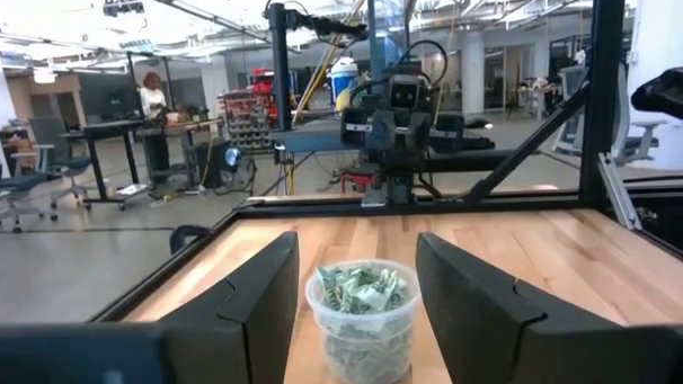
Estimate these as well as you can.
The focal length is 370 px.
To point right at the translucent cup at x=363, y=356, I need to shift 1.9 cm right and 16.9 cm down.
Only counting the approach direction, the translucent cup at x=363, y=356 is forward of the fingertip plane by 12.6 cm.
